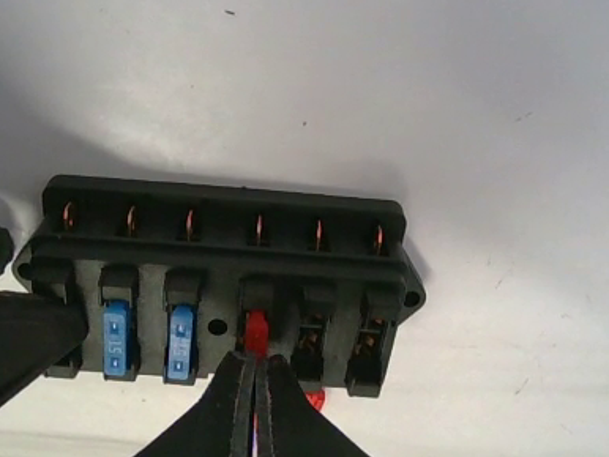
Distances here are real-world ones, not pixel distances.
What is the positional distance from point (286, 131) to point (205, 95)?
22 millimetres

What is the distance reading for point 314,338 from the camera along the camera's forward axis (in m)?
0.157

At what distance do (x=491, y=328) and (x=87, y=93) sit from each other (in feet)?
0.442

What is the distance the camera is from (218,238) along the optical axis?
0.158 m

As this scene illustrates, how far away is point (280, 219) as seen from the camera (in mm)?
162

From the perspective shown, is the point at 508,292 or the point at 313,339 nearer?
the point at 313,339

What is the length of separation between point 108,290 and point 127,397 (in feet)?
0.237

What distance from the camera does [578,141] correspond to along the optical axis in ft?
0.544

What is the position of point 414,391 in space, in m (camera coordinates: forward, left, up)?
(0.205, -0.036, -0.054)

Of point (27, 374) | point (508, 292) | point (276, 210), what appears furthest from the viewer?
point (508, 292)

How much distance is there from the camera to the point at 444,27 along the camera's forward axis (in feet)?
0.496

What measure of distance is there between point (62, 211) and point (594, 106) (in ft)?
0.450

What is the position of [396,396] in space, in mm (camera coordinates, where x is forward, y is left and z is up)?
(205, -31, -56)

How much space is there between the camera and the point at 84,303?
0.495 ft

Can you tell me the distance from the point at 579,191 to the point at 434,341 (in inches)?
2.37

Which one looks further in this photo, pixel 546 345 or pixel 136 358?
pixel 546 345

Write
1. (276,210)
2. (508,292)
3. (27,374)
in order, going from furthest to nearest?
(508,292) > (276,210) > (27,374)

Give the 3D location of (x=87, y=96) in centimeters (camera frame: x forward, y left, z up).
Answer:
(15.4, 5.4, 3.2)

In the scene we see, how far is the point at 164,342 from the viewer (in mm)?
157

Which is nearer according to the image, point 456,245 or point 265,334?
point 265,334

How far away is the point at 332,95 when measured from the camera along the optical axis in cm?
15.7

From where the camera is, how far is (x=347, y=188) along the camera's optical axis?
169 millimetres

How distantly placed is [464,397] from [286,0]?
0.450 feet
